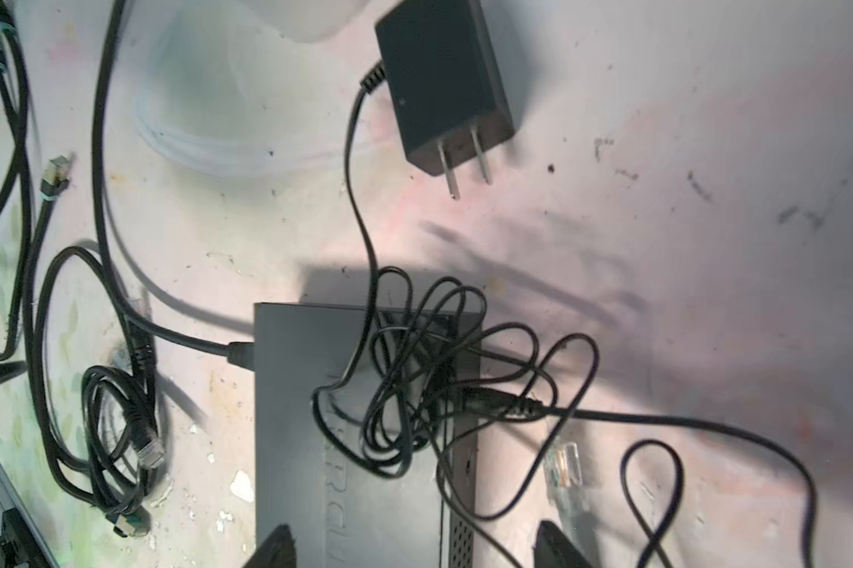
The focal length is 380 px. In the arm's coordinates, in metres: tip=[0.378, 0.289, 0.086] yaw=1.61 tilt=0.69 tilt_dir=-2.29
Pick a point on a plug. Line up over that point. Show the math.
Plug: pixel (242, 352)
Where the gripper would land: (489, 459)
Offset right in the image ≈ -0.123 m
Offset up in the image ≈ 0.036 m
Image right, in the arm's axes = (cos(yaw), sin(yaw)) = (cos(1.61), sin(1.61)) = (-0.039, 0.999)
Image up, in the arm's axes = (-sin(yaw), cos(yaw)) = (-0.999, -0.039)
Move = offset right × image right + offset up × image up = -0.123 × (-0.039, 0.999) + 0.036 × (-0.999, -0.039) = (-0.031, -0.124) m
Target = tip + move = (0.378, 0.289) + (-0.031, -0.124) = (0.347, 0.165) m
Distance to move = √((-0.031)² + (-0.124)²) = 0.128 m
Lined up to begin with (within 0.02 m)? 0.128 ≥ 0.02, so no
